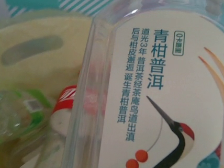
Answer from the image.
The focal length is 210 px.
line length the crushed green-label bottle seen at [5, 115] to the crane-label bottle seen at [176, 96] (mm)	240
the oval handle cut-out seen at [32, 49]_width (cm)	2.2
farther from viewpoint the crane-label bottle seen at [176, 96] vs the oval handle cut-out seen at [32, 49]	oval handle cut-out
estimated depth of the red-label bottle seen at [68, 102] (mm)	258
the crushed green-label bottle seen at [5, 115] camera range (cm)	23.3
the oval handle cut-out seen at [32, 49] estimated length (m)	0.083
